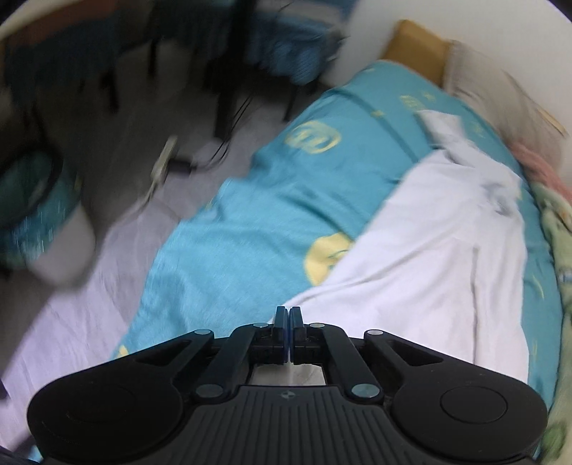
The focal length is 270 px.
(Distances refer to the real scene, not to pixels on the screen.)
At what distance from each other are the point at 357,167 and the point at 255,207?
15.3cm

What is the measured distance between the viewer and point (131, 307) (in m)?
0.528

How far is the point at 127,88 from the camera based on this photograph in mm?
854

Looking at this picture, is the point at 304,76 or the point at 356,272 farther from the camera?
the point at 304,76

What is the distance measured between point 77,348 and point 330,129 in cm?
69.5

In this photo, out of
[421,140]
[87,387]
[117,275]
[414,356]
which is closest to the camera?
[87,387]

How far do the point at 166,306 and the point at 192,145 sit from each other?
0.740m

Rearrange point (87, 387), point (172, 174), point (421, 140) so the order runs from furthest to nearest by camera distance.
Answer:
point (172, 174)
point (421, 140)
point (87, 387)

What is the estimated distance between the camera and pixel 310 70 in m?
0.762

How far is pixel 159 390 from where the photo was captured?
2.16 inches

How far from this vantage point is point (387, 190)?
0.317 meters

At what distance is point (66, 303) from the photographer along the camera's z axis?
47.2cm

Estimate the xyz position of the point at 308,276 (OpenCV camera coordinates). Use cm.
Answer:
(1.7, 2.4, 23.5)

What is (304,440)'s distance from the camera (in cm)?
4.4

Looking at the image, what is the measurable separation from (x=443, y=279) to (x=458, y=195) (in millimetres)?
151

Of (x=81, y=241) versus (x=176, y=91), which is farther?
(x=176, y=91)

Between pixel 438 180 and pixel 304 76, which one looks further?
pixel 304 76

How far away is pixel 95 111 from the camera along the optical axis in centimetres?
75.0

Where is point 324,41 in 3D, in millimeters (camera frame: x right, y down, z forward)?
(114, -672, 658)

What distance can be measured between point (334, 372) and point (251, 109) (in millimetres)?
1065

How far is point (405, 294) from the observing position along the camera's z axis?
23.1cm

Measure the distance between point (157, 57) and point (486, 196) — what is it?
4.374ft

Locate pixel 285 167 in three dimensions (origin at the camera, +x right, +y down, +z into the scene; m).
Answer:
(-0.003, -0.098, 0.308)
